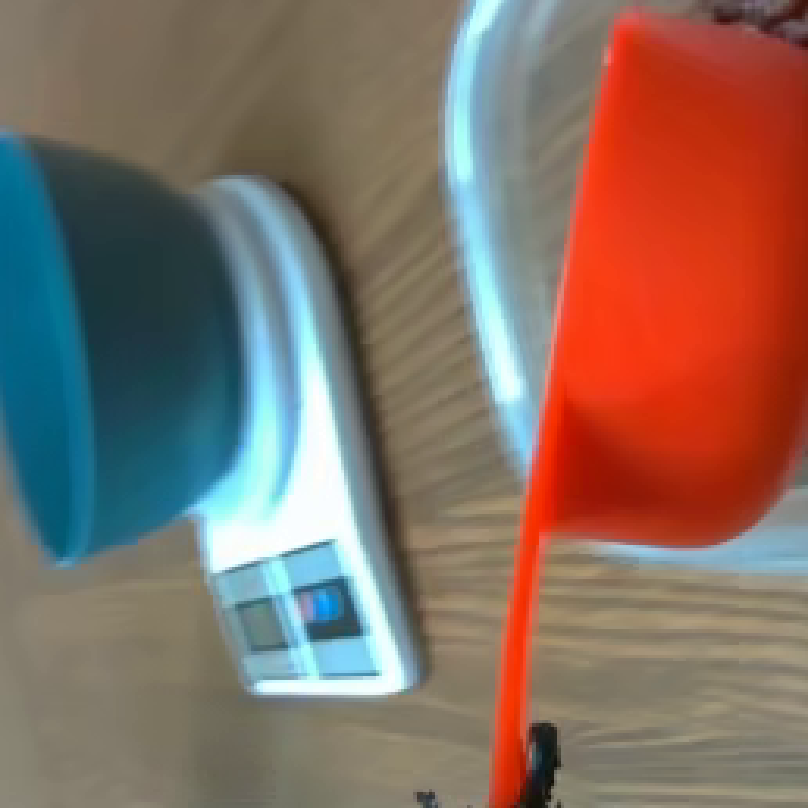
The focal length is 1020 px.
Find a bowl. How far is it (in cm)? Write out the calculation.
Location: (95, 261)
Edge pixels: (68, 146), (153, 528)
Size in the image = √((153 − 68)² + (528 − 146)²) = 391 px
Actual size ≈ 13.7 cm
Depth = focal length × actual size / size in the image = 1020 × 13.7 / 391 = 35.7 cm
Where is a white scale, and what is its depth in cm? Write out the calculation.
Location: (292, 521)
Edge pixels: (217, 180), (329, 694)
Size in the image = √((329 − 217)² + (694 − 180)²) = 526 px
Actual size ≈ 21.3 cm
Depth = focal length × actual size / size in the image = 1020 × 21.3 / 526 = 41.3 cm
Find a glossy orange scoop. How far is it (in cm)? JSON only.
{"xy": [715, 205], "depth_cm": 10.8}
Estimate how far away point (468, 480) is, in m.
0.34
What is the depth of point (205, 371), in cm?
36.1
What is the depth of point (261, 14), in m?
0.42
